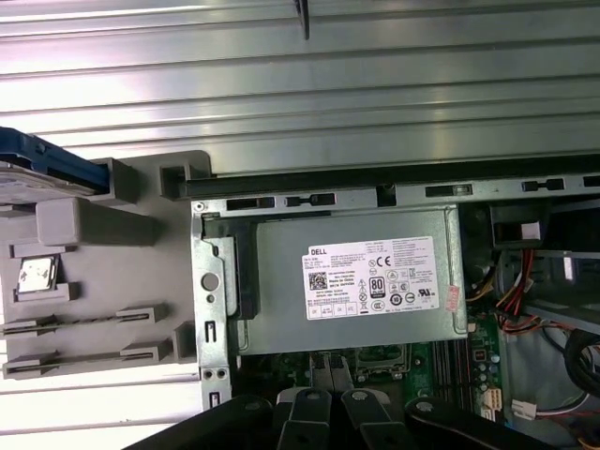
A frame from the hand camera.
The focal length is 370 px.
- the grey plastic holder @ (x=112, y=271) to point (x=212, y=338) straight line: 0.217 metres
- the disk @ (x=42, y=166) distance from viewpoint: 0.250 metres
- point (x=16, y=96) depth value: 0.379 metres
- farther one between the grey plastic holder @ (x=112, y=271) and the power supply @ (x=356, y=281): the grey plastic holder
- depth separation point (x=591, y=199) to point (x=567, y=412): 0.105 metres
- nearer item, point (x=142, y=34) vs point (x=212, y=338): point (x=212, y=338)
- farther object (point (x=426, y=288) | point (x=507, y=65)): point (x=507, y=65)
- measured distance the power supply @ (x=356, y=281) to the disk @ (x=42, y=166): 0.224 metres
